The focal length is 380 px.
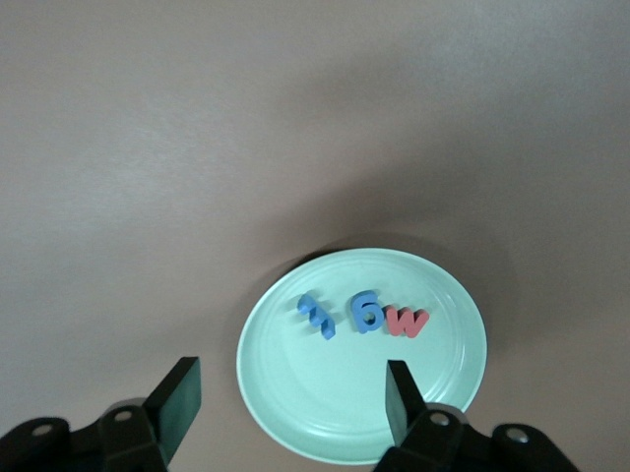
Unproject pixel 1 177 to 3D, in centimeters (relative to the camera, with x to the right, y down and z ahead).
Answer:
(-22.8, -4.5, 27.3)

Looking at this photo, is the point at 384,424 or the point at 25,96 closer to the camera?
the point at 25,96

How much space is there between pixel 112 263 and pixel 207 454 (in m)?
0.20

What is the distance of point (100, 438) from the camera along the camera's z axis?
0.10 meters

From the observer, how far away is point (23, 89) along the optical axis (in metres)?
0.26

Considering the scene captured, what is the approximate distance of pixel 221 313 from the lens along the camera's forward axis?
0.31 m

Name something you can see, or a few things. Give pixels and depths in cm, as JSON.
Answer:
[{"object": "blue ridged letter", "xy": [317, 314], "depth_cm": 29.6}, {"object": "blue rounded letter", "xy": [368, 312], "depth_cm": 30.6}, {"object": "red m-like letter", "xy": [406, 322], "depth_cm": 31.0}]

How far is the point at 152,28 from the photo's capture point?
252 mm

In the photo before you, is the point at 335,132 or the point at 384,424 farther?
the point at 384,424

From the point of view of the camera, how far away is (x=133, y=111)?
10.46 inches

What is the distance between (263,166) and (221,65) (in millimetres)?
74

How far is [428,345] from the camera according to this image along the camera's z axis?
1.067ft

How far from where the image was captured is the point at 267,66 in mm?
262

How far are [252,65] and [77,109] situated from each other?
0.13 m

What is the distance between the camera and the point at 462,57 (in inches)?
10.54

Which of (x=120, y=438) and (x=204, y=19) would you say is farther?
(x=204, y=19)

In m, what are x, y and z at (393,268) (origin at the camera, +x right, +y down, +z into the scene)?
(0.059, 0.023, 0.301)

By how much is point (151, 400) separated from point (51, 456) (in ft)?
0.09
